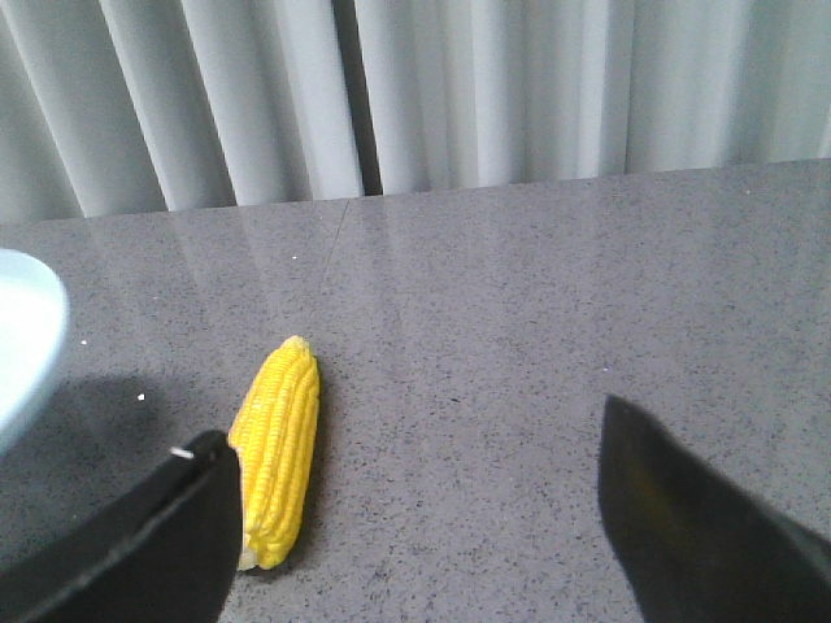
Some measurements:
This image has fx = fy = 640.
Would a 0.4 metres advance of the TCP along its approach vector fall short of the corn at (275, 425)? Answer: no
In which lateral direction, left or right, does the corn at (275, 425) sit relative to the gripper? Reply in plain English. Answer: Horizontally, the corn at (275, 425) is offset from the gripper to the left.
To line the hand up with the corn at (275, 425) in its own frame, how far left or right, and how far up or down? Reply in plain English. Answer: The in-plane displacement from the gripper axis to the corn at (275, 425) amounts to 0.082 metres left and 0.126 metres down.
